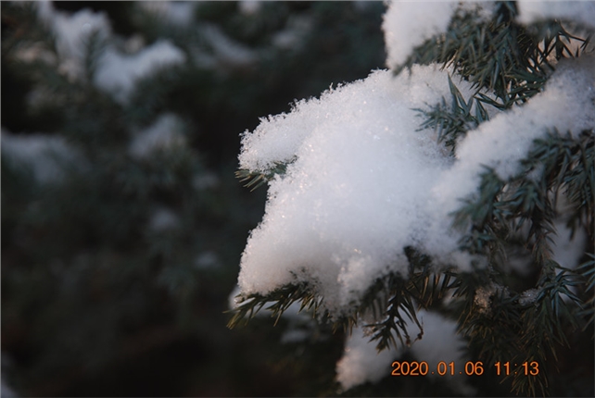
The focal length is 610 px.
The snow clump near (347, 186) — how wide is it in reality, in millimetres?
~80 millimeters.
